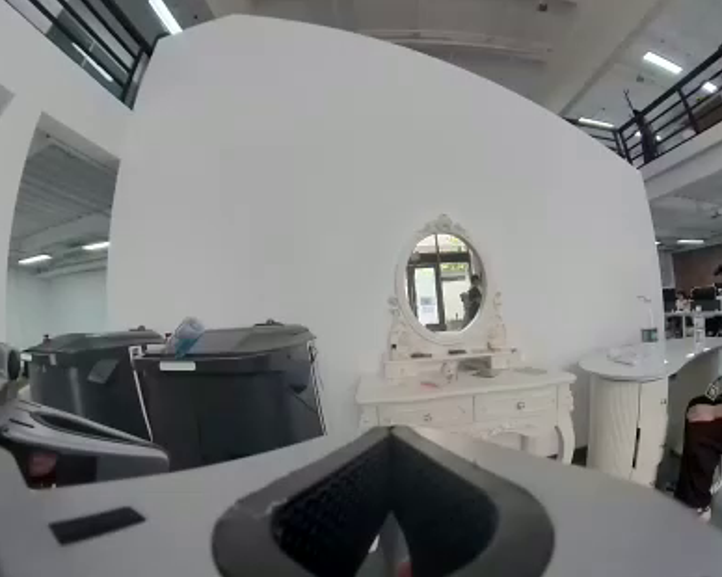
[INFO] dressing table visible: 1
